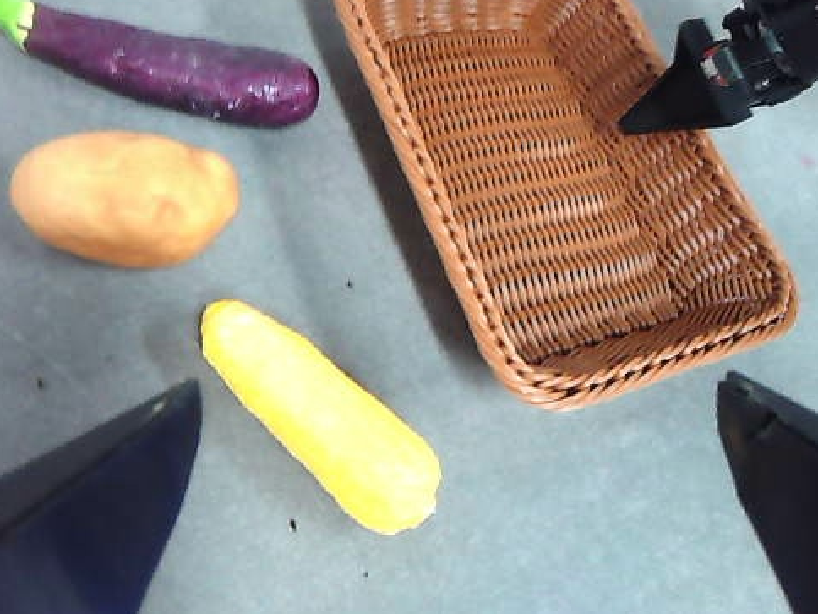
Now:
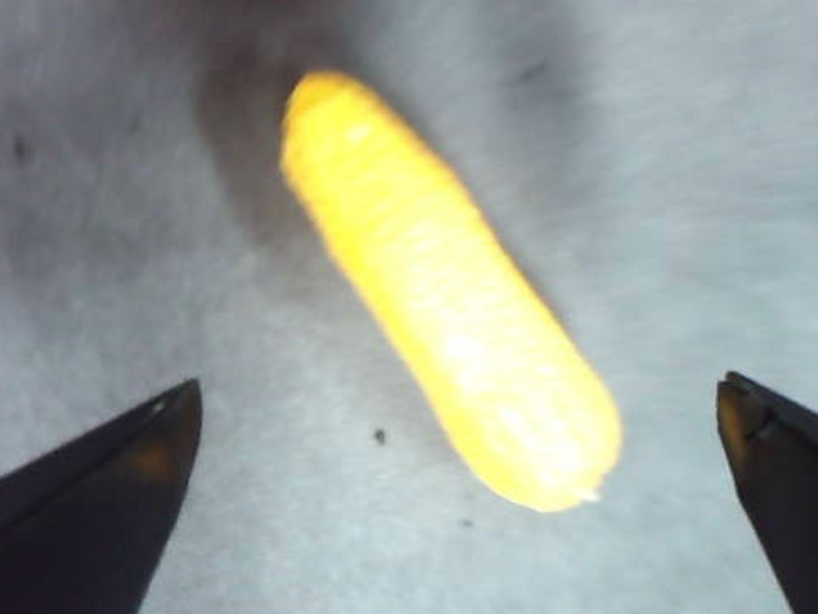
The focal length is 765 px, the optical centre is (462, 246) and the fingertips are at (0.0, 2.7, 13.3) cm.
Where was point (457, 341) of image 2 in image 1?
[323, 421]
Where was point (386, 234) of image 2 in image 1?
[270, 370]
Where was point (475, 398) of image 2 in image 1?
[342, 449]
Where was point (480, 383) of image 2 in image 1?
[344, 440]
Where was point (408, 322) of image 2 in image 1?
[292, 419]
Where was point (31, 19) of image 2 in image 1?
[43, 309]
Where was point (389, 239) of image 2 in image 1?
[272, 372]
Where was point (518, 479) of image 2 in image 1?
[380, 500]
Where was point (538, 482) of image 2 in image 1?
[395, 501]
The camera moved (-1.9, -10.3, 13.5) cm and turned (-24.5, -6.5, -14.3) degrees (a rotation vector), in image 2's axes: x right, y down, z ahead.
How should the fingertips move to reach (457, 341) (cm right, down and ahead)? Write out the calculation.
Match in image 1: (323, 421)
Lens distortion: small
Corrected for the turn = (323, 421) rotated by (24.5, 6.5, 14.3) degrees = (414, 63)
Parallax in y = 63 - 341 = -278 px
Pixels from centre = 63 - 246 = -183 px
Depth = (focal length · move down - pixels from centre · move ahead) / parallax = (765 · (-10.3) - (-183) · 13.5) / (-278) = (-7879.5 - (-2470.5)) / (-278) = -5409 / (-278) = 19.5 cm
Right of the camera = (x - centre x) · depth / focal length = (457 - 462) · 19.5 / 765 = -0.1 cm
Down from the camera = (y - centre y) · depth / focal length = (341 - 246) · 19.5 / 765 = 2.4 cm
Offset = (right, down, depth) - fingertips = (-0.1, 2.4, 19.5) - (0.0, 2.7, 13.3) = (-0.1, -0.3, 6.2) cm
Between the fingers? no
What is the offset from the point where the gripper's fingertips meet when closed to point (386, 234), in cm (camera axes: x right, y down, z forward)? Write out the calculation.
Match in image 1: (270, 370)
Lens distortion: small
Corrected for the turn = (270, 370) rotated by (24.5, 6.5, 14.3) degrees = (372, -1)
Parallax in y = -1 - 234 = -235 px
Pixels from centre = -1 - 246 = -247 px
Depth = (focal length · move down - pixels from centre · move ahead) / parallax = (765 · (-10.3) - (-247) · 13.5) / (-235) = (-7879.5 - (-3334.5)) / (-235) = -4545 / (-235) = 19.3 cm
Right of the camera = (x - centre x) · depth / focal length = (386 - 462) · 19.3 / 765 = -1.9 cm
Down from the camera = (y - centre y) · depth / focal length = (234 - 246) · 19.3 / 765 = -0.3 cm
Offset = (right, down, depth) - fingertips = (-1.9, -0.3, 19.3) - (0.0, 2.7, 13.3) = (-1.9, -3.0, 6.0) cm
Between the fingers? no
